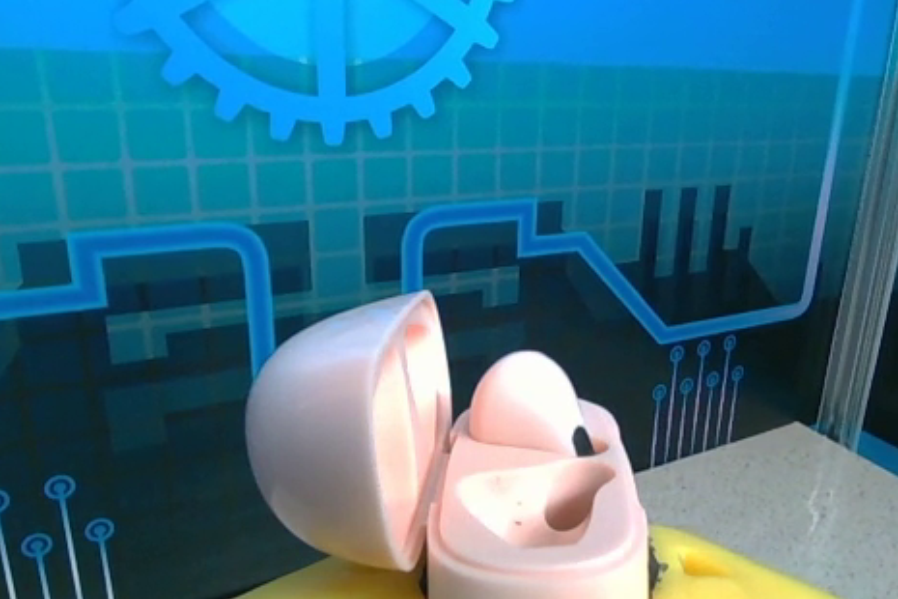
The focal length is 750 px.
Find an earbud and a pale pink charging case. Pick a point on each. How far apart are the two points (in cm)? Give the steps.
Earbud: at (524, 404), depth ≈ 8.4 cm
Pale pink charging case: at (528, 524), depth ≈ 7.2 cm
Offset across the image ≈ 1.0 cm
Depth offset = 8.4 - 7.2 = 1.2 cm
Total distance = √(offset across the image² + depth offset²) = √(1.0² + 1.2²) = 1.6 cm
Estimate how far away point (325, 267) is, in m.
0.549
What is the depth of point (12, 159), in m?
0.433
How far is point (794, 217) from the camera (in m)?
0.797
